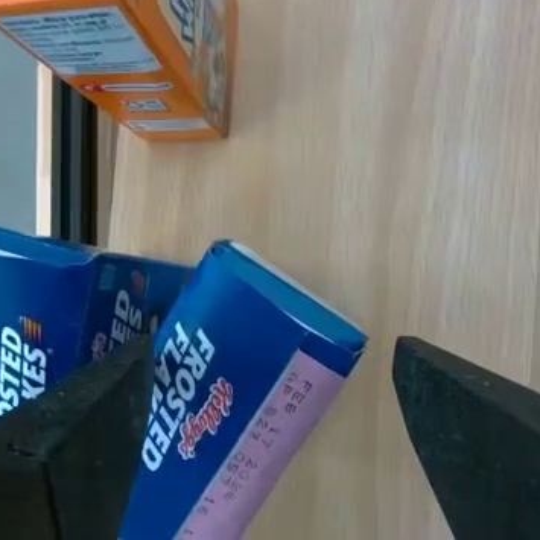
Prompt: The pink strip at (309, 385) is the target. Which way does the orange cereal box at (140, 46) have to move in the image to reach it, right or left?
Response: right

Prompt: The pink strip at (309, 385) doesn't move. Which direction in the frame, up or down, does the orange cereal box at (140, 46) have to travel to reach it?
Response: down

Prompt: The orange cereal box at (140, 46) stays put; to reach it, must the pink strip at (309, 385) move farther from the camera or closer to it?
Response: farther

